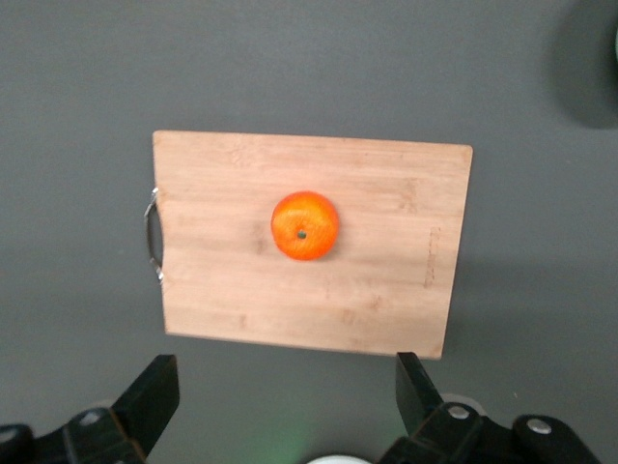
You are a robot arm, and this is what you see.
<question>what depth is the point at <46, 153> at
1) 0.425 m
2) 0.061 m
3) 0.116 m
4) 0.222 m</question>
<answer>1</answer>
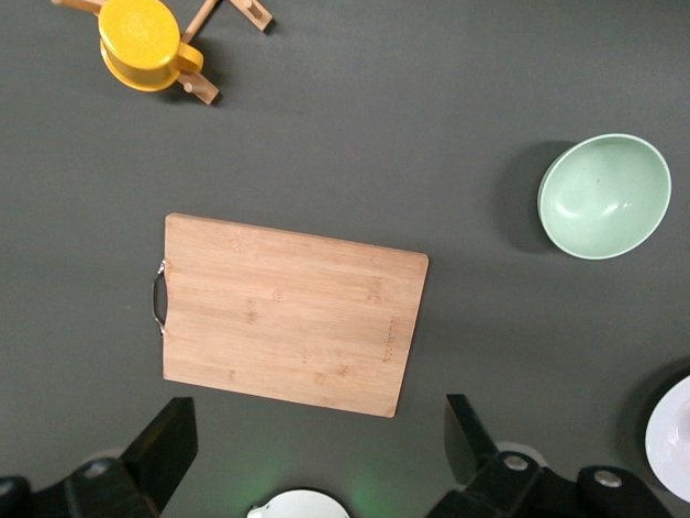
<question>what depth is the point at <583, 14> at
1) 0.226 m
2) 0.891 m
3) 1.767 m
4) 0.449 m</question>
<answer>4</answer>
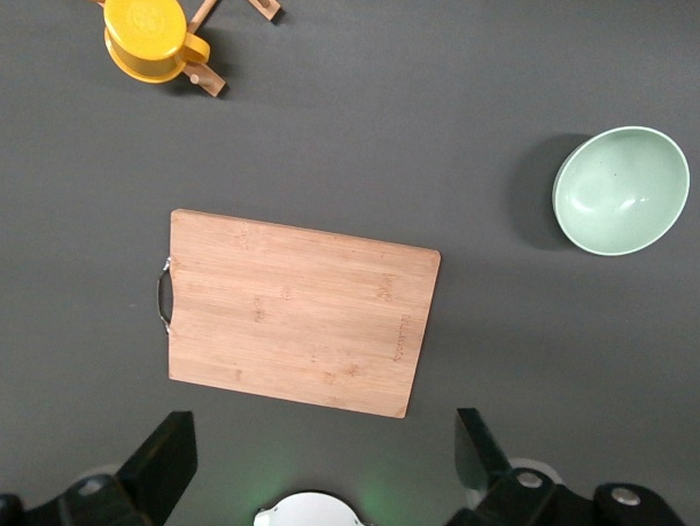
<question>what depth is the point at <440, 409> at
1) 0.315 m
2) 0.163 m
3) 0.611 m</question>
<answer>3</answer>
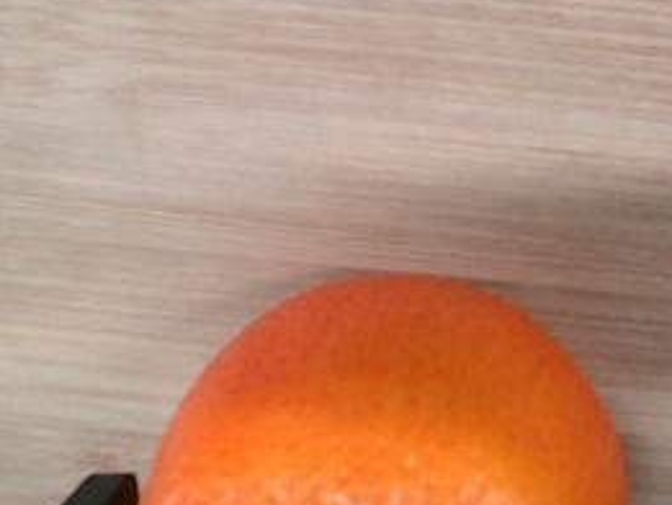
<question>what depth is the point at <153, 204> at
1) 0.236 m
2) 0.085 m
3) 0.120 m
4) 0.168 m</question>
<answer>4</answer>
